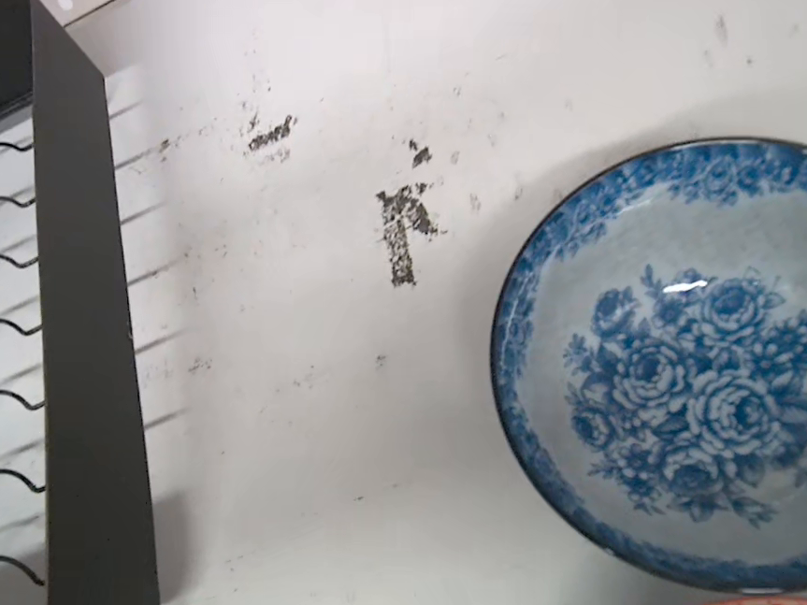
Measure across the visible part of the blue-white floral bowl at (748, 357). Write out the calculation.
Physical size ≈ 11.6 cm
Edges: (748, 140), (748, 591)
Apparent size = 591 - 140 = 451 px
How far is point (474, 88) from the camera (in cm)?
28.4
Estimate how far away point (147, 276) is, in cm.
30.5
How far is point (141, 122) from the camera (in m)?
0.342
